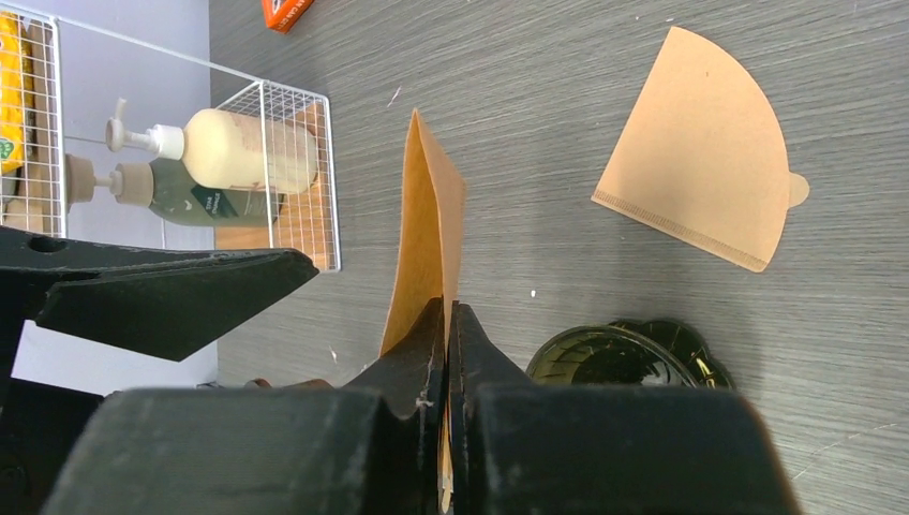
- need width of the brown paper filter at (699, 179)
(Unit: cm)
- 11.2cm
